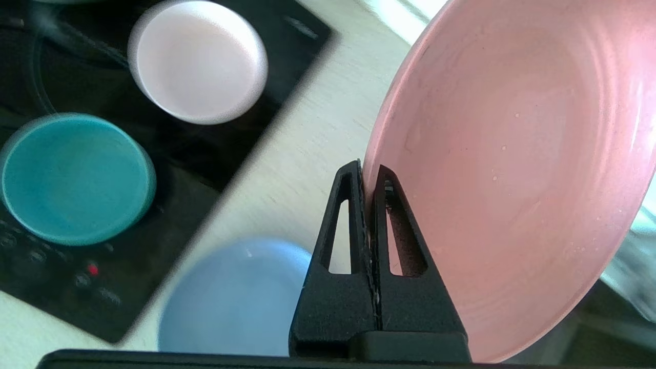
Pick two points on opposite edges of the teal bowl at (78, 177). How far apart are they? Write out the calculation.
Real span ≈ 13.6 cm
Opposite edges: (78, 113), (78, 245)
Span in the image = 245 − 113 = 132 px
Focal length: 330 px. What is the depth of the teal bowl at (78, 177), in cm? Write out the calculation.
Depth = focal length × real span ÷ span in the image = 330 × 13.6 ÷ 132 = 34.0 cm
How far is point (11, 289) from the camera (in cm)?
34.6
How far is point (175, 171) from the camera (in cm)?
38.1
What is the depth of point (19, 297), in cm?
34.7
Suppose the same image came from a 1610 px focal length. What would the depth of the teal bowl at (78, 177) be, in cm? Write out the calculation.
Depth = focal length × real span ÷ span in the image = 1610 × 13.6 ÷ 132 = 165.9 cm
